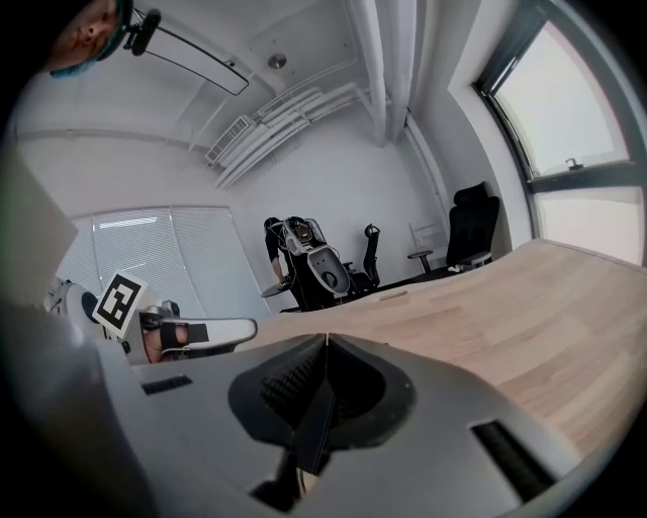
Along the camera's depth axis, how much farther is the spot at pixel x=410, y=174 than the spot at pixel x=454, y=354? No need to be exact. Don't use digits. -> one hundred forty-eight centimetres
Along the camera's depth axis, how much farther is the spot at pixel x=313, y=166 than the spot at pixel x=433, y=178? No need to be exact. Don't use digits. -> seventy-eight centimetres
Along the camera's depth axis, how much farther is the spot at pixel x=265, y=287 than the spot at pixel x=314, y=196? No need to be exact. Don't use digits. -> forty-six centimetres
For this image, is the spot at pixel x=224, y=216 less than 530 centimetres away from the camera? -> yes
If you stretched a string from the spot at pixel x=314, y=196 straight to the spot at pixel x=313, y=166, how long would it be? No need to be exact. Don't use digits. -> forty-seven centimetres
